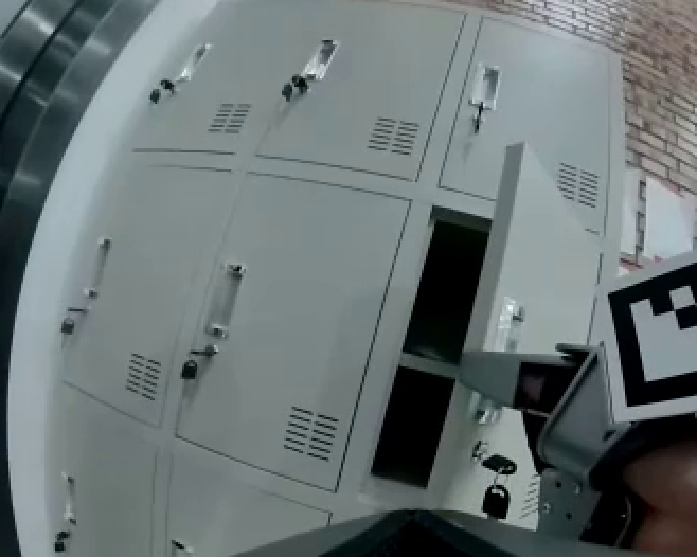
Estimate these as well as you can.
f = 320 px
Query: what is distance of the surface at (312,132) to the camera
[A] 10 in
[B] 20 in
[C] 40 in
Result: [B]
Query: What's the depth of the surface at (191,350) in this frame?
[A] 54 in
[B] 31 in
[C] 93 in
[D] 18 in
Result: [D]
Query: Measure the straight-line distance from the surface at (312,132) to the surface at (191,350).
[A] 44 in
[B] 26 in
[C] 15 in
Result: [C]
Query: What's the range from the camera to the surface at (340,382)?
[A] 26 in
[B] 10 in
[C] 16 in
Result: [C]
Query: What's the depth of the surface at (553,420) in this frame?
[A] 4 in
[B] 2 in
[C] 1 in
Result: [A]
Query: please estimate depth for the surface at (208,490)
[A] 7 in
[B] 73 in
[C] 34 in
[D] 16 in
Result: [D]
Query: Estimate, in the real 3D scene, the distance from the surface at (553,420) to the surface at (208,490).
[A] 85 in
[B] 52 in
[C] 19 in
[D] 32 in
Result: [C]
